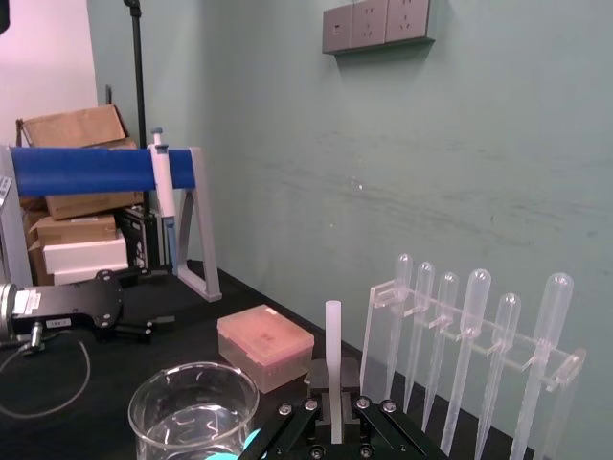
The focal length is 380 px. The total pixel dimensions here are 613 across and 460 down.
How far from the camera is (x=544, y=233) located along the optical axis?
59.9 centimetres

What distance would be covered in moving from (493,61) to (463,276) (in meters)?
0.377

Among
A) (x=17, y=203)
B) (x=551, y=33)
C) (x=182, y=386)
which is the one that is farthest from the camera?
(x=551, y=33)

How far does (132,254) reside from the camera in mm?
1736

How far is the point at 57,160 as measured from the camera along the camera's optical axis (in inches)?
20.96

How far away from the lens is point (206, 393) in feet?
1.083

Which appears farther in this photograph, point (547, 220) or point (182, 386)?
point (547, 220)

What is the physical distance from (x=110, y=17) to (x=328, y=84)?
5.652ft

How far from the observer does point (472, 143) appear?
66.1 centimetres

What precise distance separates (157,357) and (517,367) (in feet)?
1.492

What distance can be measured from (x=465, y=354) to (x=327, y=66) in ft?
2.552

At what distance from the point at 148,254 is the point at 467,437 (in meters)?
1.159

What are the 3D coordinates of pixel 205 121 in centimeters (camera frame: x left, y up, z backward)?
(37.6, 41.2, -135.0)

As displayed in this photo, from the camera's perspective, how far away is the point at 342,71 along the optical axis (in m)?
0.854

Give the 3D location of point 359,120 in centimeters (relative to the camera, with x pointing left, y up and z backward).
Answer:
(-11.0, 25.8, -83.8)

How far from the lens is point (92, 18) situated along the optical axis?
2.184 metres

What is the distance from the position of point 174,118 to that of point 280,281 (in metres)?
0.854

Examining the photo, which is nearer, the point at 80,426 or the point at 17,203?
the point at 80,426

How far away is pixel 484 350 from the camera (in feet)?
0.868

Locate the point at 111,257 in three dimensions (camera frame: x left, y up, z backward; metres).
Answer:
(0.867, -0.093, -1.637)

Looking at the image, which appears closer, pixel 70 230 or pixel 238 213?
pixel 238 213

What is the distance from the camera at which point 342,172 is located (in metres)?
0.901

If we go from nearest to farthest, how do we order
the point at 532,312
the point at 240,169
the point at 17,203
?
the point at 17,203 < the point at 532,312 < the point at 240,169
